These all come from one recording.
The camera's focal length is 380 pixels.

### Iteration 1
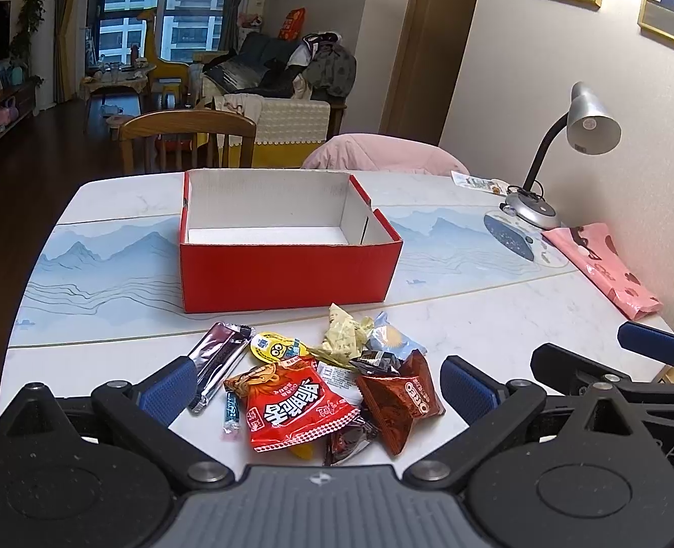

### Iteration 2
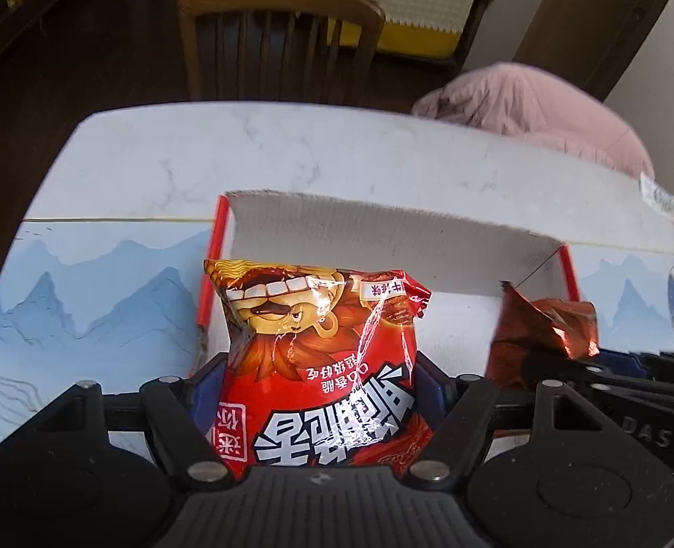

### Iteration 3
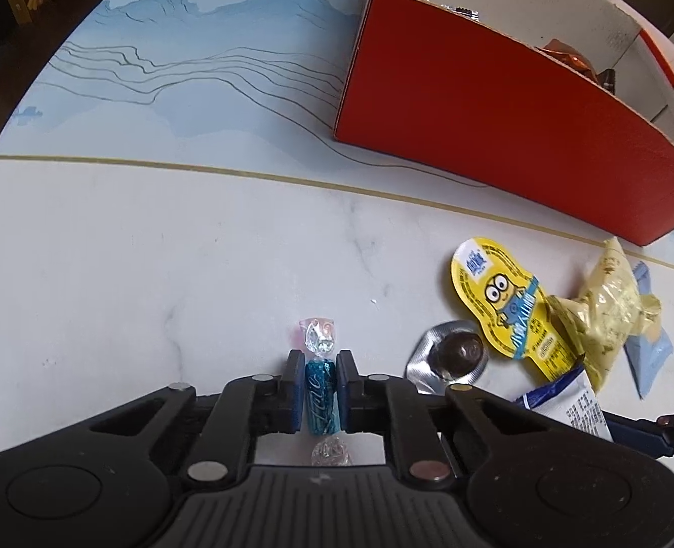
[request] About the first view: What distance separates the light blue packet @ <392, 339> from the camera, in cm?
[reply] 47.5
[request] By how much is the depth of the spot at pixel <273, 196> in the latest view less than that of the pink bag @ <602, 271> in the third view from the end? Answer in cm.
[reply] 57.4
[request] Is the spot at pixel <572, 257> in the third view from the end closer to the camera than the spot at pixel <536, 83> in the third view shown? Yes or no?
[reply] no
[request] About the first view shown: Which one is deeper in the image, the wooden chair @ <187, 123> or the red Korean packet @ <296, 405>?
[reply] wooden chair
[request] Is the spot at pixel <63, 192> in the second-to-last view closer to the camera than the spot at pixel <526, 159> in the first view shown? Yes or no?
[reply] yes
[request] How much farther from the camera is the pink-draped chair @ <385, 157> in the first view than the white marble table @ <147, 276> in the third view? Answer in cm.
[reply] 94.6
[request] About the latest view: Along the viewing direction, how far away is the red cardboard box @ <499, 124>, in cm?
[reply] 17.9
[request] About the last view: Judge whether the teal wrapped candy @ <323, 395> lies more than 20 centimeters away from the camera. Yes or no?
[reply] no
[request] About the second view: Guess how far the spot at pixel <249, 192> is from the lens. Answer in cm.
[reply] 24.5
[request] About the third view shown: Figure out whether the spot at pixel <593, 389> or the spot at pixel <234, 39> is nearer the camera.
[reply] spot at pixel <593, 389>
